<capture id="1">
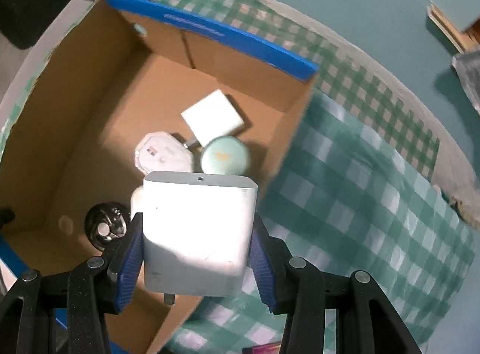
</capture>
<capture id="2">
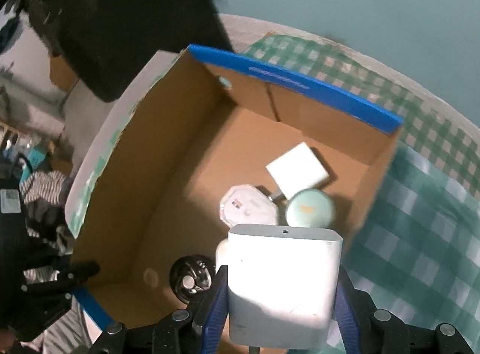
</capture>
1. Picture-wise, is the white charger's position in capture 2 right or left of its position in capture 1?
right
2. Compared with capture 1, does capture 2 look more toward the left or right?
left
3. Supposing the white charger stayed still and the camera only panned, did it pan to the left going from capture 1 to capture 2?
yes
